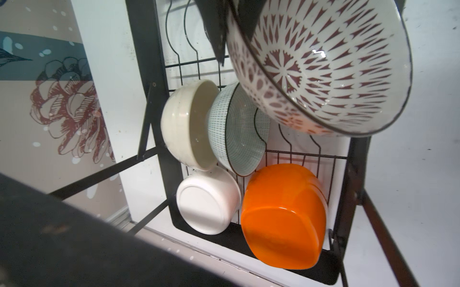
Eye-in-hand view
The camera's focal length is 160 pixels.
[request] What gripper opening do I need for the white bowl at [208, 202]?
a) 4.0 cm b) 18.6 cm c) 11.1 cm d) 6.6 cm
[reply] c
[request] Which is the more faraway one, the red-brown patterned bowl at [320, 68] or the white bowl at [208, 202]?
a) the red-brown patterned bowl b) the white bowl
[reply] b
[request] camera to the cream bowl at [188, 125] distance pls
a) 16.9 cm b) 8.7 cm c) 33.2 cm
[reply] a
